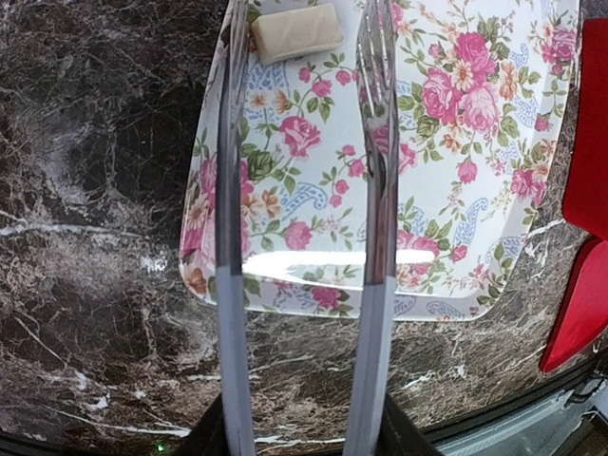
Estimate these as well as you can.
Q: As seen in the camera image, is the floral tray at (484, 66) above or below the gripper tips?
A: Above.
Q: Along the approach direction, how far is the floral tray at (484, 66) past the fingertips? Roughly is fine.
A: 11 cm.
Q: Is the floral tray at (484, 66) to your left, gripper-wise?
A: No.
